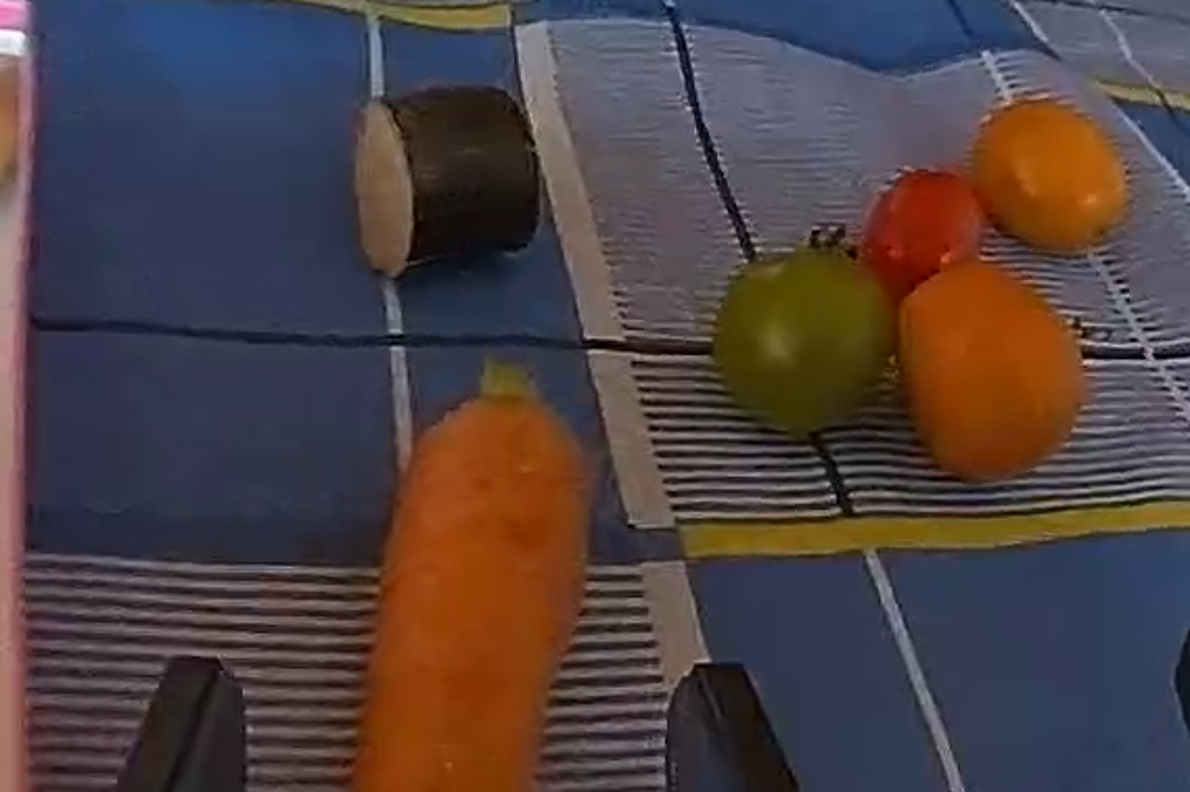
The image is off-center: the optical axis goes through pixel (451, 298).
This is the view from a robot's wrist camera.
how far is the dark cut chunk from the camera along each axis (x right, y down, z forward)? give three numbers in cm. (0.0, -3.1, 23.0)
pos of the orange carrot relative to cam, x right, y down, z forward, in cm (0.3, 4.6, 15.8)
